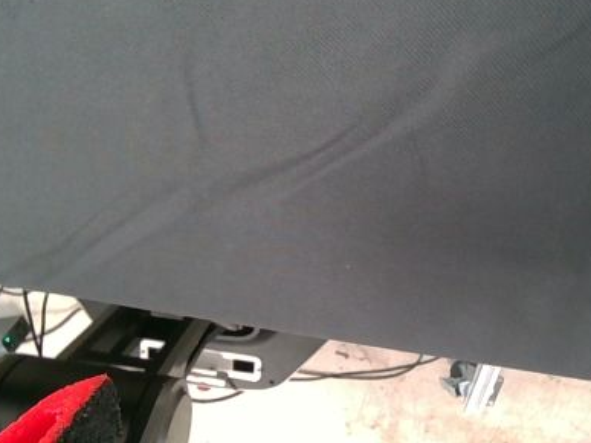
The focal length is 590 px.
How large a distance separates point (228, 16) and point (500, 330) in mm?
159

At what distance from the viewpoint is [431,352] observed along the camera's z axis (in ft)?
0.812

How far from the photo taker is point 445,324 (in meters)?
0.240

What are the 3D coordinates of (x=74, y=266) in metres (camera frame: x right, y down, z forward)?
(-0.090, 0.019, 0.249)

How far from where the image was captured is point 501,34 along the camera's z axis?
18.2 centimetres

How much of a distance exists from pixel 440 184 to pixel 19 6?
5.92 inches

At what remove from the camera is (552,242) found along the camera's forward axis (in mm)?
214

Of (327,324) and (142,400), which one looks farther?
(142,400)

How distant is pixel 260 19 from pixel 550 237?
5.07 inches

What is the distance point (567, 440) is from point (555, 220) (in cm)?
102.6

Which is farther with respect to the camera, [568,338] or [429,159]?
[568,338]

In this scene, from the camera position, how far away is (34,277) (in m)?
0.254

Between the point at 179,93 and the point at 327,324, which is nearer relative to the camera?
the point at 179,93

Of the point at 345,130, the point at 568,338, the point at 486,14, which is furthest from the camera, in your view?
the point at 568,338

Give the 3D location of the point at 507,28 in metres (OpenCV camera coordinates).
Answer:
(0.066, -0.060, 0.181)

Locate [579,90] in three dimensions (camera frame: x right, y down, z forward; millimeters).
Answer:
(92, -43, 186)

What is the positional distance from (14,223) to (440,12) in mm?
178

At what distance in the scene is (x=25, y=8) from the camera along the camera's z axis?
199mm

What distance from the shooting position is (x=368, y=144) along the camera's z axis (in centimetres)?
20.6

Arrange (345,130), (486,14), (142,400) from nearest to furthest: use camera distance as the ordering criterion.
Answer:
1. (486,14)
2. (345,130)
3. (142,400)

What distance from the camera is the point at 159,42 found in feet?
0.650

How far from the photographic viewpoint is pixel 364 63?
193 millimetres

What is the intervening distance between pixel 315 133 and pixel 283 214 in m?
0.035
